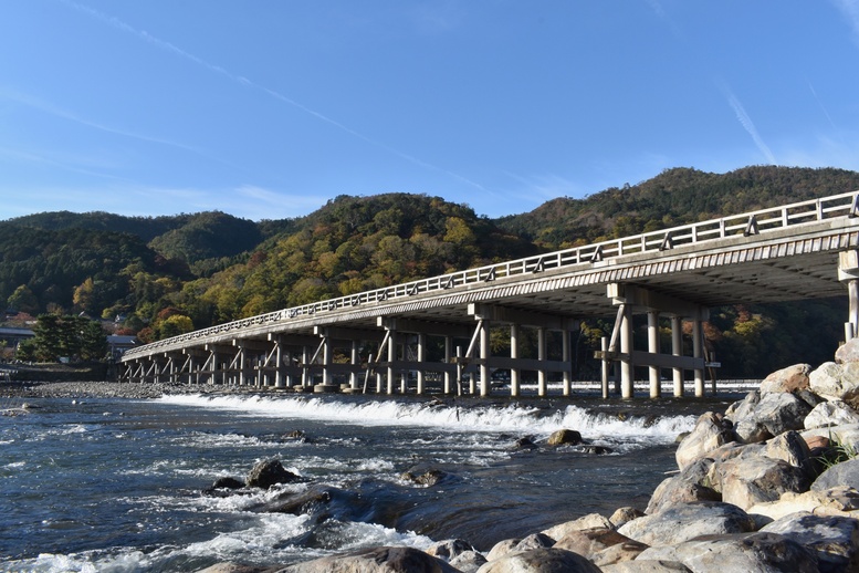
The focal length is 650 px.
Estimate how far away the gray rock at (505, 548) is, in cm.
642.2
